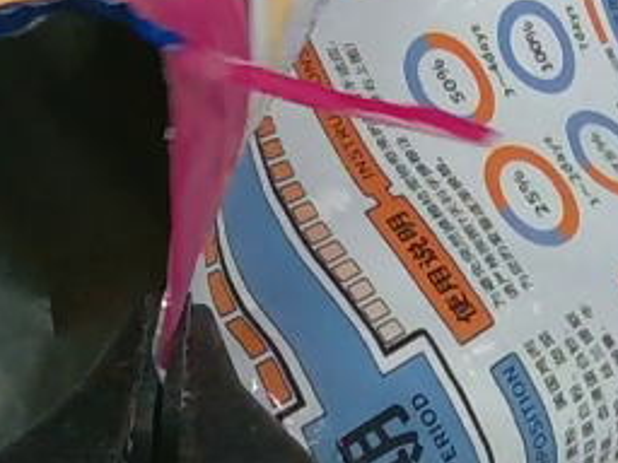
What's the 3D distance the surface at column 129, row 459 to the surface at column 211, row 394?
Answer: 1.8 centimetres
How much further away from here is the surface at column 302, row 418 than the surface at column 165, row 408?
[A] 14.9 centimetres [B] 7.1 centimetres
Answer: B
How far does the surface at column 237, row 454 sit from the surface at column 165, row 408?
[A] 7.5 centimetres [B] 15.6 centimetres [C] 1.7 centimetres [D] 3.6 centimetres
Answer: C
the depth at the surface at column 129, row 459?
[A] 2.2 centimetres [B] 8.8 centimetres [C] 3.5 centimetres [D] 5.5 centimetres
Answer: B
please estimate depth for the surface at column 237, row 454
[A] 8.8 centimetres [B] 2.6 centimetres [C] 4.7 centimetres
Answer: A
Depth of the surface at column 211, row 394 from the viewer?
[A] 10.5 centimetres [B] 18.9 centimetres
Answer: A
